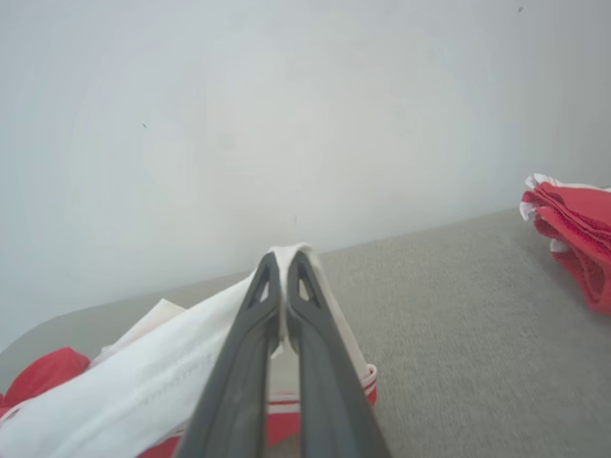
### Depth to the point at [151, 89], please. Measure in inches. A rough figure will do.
20

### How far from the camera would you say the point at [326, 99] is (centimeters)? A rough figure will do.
49

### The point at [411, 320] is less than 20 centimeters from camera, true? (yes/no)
no

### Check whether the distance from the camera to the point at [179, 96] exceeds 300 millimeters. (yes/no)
yes

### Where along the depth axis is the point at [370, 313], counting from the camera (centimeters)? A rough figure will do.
29

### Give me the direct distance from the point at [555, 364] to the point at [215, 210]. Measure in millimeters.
535

